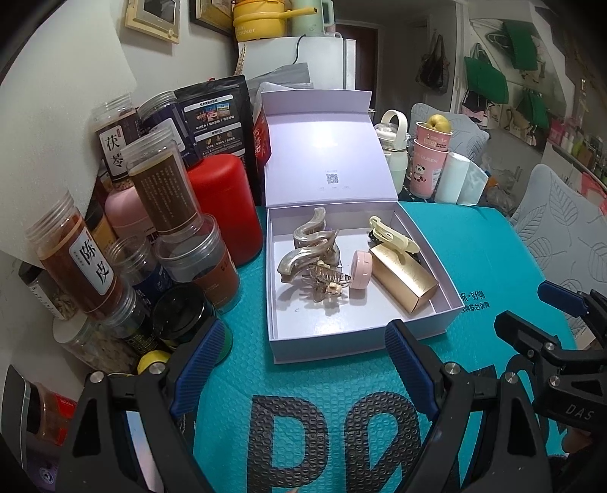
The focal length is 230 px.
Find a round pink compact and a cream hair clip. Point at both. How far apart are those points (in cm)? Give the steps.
Round pink compact: pixel (360, 269), depth ≈ 27.3 cm
Cream hair clip: pixel (391, 235), depth ≈ 30.1 cm
Gap in the image plane ≈ 6.8 cm
Depth gap = 30.1 - 27.3 = 2.8 cm
Distance = √(gap in the image plane² + depth gap²) = √(6.8² + 2.8²) = 7.4 cm
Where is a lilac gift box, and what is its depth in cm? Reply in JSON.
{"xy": [444, 280], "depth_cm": 25.6}
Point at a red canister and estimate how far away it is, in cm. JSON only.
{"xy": [224, 204], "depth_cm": 27.3}
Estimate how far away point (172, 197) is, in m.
0.20
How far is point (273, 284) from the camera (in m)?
0.30
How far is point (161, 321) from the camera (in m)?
0.20
